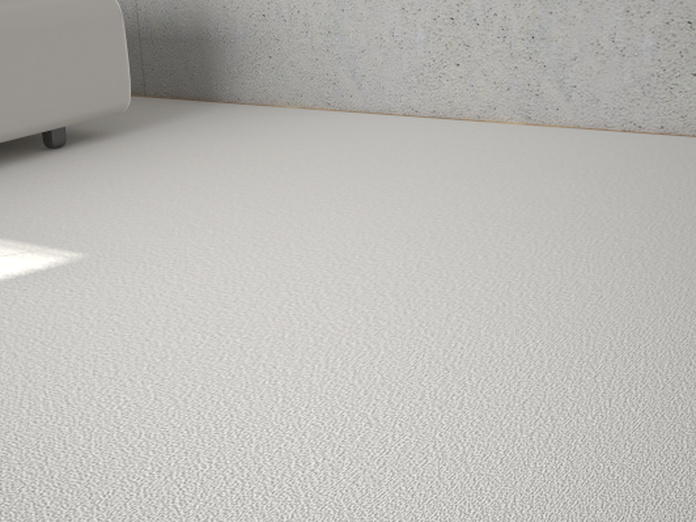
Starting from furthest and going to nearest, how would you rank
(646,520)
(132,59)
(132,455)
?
1. (132,59)
2. (132,455)
3. (646,520)

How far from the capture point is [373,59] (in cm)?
429

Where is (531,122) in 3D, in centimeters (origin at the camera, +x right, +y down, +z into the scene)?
(64, -48, 397)

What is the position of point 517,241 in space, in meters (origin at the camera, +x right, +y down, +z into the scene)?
(0.40, -0.05, 2.71)

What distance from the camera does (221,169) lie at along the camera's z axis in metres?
3.62

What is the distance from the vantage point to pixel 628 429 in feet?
5.86

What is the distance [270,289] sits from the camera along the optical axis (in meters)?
2.51

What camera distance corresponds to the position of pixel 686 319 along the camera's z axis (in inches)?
85.8

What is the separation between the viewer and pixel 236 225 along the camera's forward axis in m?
3.00

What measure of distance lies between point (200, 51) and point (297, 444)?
3234mm

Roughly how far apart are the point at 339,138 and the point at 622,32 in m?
1.02

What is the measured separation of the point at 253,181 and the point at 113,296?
0.98 metres

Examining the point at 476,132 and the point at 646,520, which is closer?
the point at 646,520

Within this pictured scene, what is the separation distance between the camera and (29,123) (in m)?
3.87

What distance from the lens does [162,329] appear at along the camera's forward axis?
2.34 m

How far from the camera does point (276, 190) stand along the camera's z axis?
333cm

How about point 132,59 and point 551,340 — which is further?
point 132,59

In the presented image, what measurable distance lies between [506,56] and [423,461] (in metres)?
2.46

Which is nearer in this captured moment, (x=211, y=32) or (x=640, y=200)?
(x=640, y=200)

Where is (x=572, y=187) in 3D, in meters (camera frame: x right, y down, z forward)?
(0.61, -0.20, 3.13)

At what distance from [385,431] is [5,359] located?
31.9 inches

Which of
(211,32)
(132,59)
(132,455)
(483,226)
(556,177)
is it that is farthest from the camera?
(132,59)

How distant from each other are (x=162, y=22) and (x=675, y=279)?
308cm
